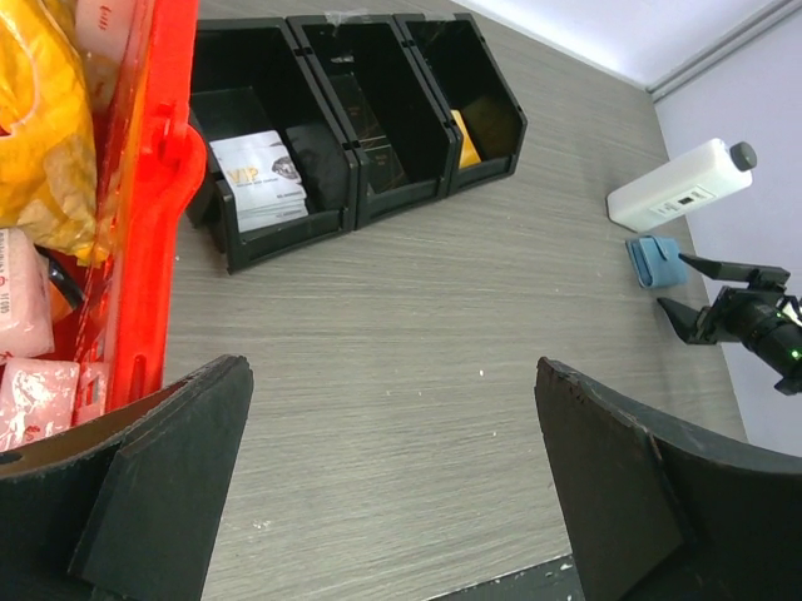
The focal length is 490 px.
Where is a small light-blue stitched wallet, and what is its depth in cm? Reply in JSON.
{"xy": [658, 266], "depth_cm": 70.8}
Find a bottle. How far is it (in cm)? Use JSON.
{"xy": [711, 172], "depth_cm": 59.8}
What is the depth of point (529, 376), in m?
0.54
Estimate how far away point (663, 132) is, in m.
0.93
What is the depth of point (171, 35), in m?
0.17
